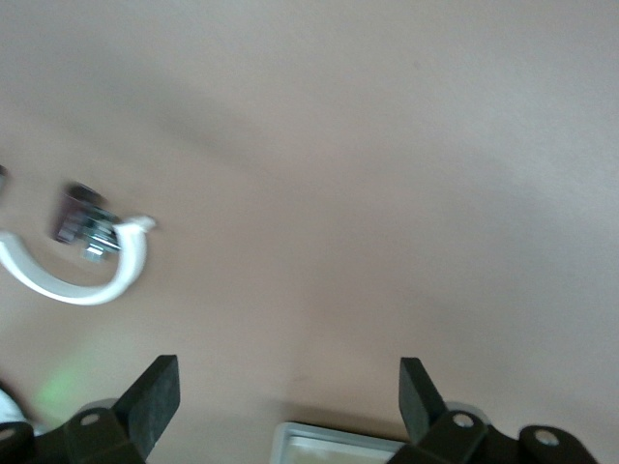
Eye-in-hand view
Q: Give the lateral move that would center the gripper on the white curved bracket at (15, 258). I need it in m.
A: It's 0.327 meters to the left.
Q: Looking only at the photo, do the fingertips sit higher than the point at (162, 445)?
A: Yes.
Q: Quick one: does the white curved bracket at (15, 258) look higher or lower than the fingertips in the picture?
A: In the picture, the white curved bracket at (15, 258) appears higher than the fingertips.
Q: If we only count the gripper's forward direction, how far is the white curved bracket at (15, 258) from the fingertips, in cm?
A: I'd say 25.9 centimeters.
